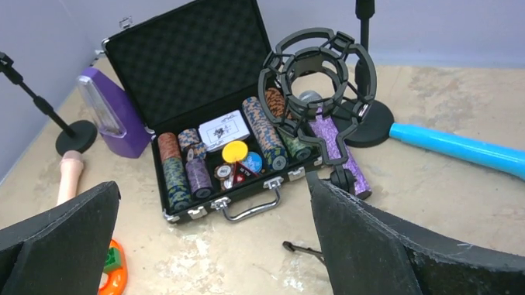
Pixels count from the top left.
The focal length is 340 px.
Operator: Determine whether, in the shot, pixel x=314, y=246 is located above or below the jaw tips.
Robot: Below
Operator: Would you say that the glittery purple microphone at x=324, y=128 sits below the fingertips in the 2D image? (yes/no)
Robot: No
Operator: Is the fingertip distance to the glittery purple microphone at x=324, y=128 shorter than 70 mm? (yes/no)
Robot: No
